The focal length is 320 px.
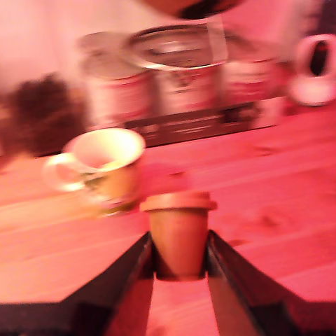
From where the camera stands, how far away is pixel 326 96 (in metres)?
0.574

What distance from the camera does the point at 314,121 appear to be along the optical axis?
55.2 centimetres

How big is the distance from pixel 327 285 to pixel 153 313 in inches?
6.72

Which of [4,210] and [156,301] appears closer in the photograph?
[156,301]

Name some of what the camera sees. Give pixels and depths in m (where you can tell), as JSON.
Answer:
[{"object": "table", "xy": [303, 210], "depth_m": 0.392}, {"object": "yellowish coffee cup", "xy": [108, 168]}, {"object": "tan coffee capsule", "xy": [178, 231], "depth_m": 0.114}]

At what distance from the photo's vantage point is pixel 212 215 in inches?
15.31

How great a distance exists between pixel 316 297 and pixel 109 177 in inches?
9.32

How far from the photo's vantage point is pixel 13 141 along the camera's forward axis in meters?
0.521

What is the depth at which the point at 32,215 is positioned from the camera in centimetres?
39.2

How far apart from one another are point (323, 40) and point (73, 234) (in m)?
0.485

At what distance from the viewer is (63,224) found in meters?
0.379

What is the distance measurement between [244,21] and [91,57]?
307mm

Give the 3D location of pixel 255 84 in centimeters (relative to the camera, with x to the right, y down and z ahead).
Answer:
(13.6, -13.0, 49.6)

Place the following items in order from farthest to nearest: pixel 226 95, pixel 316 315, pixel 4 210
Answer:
pixel 226 95 > pixel 4 210 > pixel 316 315

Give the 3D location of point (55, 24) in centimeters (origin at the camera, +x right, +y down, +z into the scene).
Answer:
(-18.2, -23.2, 51.5)

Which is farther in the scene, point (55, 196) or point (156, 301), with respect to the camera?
point (55, 196)

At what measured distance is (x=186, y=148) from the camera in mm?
499

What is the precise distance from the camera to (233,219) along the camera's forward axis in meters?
0.382
